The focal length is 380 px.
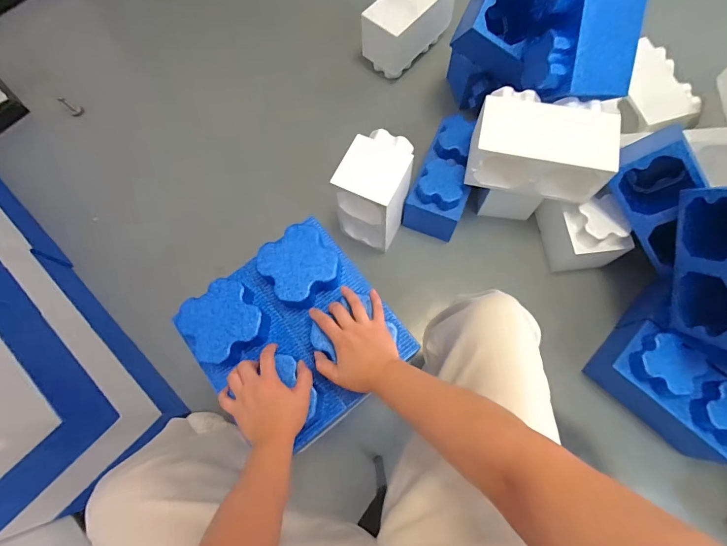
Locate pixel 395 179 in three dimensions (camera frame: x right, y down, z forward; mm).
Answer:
(75, -216, 881)

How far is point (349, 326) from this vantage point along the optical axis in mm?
546

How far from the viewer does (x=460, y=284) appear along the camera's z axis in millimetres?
1247

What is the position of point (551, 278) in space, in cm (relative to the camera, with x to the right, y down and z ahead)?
(57.0, 1.6, 115.4)

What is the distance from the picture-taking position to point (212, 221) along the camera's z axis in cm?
177.9

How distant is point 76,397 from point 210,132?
1477 mm

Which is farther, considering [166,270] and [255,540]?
[166,270]

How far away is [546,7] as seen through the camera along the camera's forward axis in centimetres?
83.8

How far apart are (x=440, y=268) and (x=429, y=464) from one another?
80.8cm

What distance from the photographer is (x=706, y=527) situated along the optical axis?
0.910 m

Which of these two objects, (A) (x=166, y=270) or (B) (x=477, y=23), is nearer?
(B) (x=477, y=23)

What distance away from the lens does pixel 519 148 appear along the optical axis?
2.784 feet

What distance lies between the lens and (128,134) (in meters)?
1.690

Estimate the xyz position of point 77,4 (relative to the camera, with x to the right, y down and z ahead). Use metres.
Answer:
(-1.100, -1.032, 1.459)

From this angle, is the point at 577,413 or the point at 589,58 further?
the point at 577,413

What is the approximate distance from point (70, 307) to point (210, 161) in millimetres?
1165

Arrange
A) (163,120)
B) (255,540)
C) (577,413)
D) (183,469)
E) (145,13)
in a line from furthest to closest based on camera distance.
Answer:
(163,120)
(145,13)
(577,413)
(183,469)
(255,540)

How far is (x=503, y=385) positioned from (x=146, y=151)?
1856 mm

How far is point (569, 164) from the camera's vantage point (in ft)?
2.688

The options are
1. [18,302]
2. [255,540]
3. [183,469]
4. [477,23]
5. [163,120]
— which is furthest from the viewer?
[163,120]

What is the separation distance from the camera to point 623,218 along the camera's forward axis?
921 mm

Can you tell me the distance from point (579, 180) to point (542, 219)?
25.5 centimetres

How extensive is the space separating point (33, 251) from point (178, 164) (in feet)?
2.733
